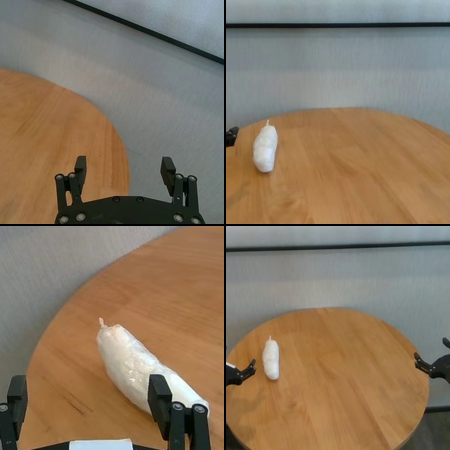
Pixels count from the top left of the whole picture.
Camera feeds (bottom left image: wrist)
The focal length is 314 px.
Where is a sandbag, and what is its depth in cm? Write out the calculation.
Pixel: (135, 368)
Endpoints: (127, 398), (159, 361)
Span in pixels = √((159 - 127)² + (398 - 361)²) = 49 px
Physical span ≈ 4.4 cm
Depth = focal length · physical span / span in pixels = 314 · 4.4 / 49 = 28.2 cm
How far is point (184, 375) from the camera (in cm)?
30.7
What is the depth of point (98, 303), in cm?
47.0
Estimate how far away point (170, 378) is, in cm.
26.2
